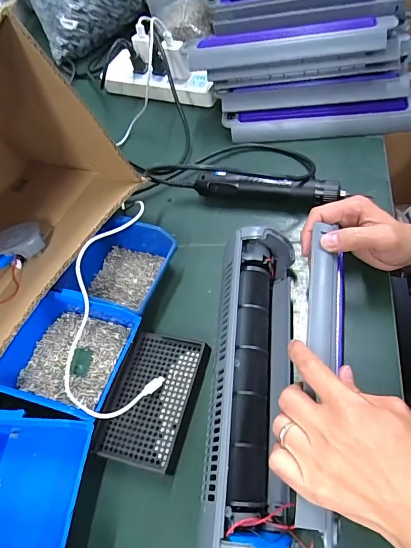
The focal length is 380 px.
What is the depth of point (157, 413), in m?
0.408
